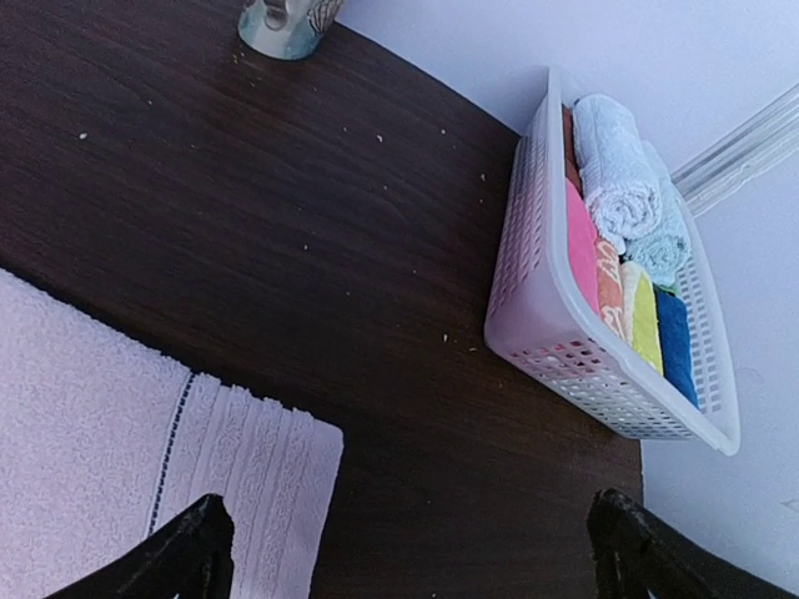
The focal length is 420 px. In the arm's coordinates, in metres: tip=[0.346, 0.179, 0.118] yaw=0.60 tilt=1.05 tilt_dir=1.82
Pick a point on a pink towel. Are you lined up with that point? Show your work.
Pink towel: at (581, 225)
Spot straight below the gripper: (290, 519)
Gap right in the picture ~ 0.163 m
Gap up in the picture ~ 0.187 m
Picture right, in the arm's axes = (cos(yaw), sin(yaw)) = (cos(0.60), sin(0.60)) = (0.825, 0.565)
Picture up, in the arm's axes = (-sin(yaw), cos(yaw)) = (-0.565, 0.825)
Move = gap right * picture right + gap up * picture up = 0.163 * (0.825, 0.565) + 0.187 * (-0.565, 0.825) = (0.029, 0.246) m
Goal = tip + move = (0.346, 0.179) + (0.029, 0.246) = (0.375, 0.425) m
Length of the move = sqrt(0.029**2 + 0.246**2) = 0.248 m
Lined up (within 0.02 m)? 0.248 >= 0.02, so no
